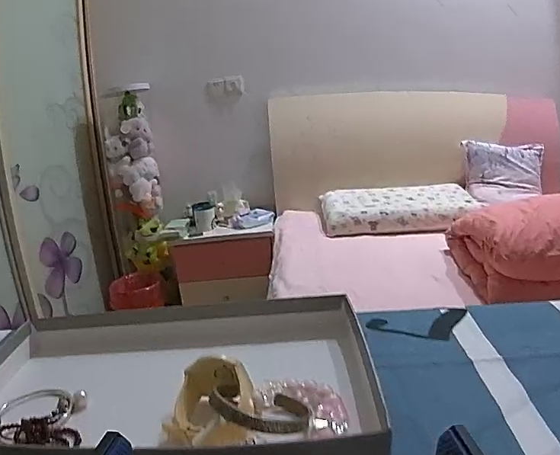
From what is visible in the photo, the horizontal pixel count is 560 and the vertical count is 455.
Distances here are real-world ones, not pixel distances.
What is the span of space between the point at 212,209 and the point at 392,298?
1.127 meters

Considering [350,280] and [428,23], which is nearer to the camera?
[350,280]

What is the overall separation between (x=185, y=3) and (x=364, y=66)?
3.008 ft

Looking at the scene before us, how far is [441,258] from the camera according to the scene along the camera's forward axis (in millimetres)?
1491

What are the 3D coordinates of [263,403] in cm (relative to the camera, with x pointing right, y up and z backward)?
(-1.2, -11.8, -30.3)

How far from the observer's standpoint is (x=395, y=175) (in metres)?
2.154

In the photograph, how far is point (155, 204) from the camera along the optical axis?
216.6cm

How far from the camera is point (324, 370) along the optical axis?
0.353 meters

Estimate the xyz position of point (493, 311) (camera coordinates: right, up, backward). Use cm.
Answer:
(21.4, -7.8, -43.3)

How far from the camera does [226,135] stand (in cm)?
223.8

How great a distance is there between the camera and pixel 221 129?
2.231m

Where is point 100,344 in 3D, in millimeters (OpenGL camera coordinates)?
(-172, -106, -416)

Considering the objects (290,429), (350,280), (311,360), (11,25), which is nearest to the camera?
(290,429)

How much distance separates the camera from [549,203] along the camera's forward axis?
118.1 cm

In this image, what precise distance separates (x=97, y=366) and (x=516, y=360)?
0.362m

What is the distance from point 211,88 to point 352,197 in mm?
858

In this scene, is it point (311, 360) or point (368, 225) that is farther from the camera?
point (368, 225)

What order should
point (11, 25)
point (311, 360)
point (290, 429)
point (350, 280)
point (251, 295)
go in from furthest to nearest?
point (251, 295), point (11, 25), point (350, 280), point (311, 360), point (290, 429)

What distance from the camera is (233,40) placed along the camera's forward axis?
7.024 ft

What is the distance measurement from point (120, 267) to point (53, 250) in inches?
23.80

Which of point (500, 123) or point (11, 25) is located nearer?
point (11, 25)

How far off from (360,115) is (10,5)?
1.589 metres

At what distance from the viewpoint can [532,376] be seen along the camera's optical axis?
1.017 ft
